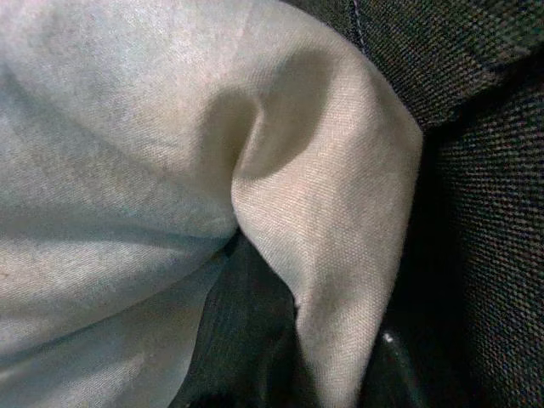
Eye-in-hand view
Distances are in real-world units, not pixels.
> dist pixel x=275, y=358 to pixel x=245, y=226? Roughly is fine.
2 centimeters
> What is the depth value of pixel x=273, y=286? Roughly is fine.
6 centimeters
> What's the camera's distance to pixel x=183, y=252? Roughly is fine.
7 centimeters
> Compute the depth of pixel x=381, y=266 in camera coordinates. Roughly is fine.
6 centimeters
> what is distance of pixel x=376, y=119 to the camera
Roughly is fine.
6 centimeters
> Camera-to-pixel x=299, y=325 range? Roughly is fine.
6 centimeters
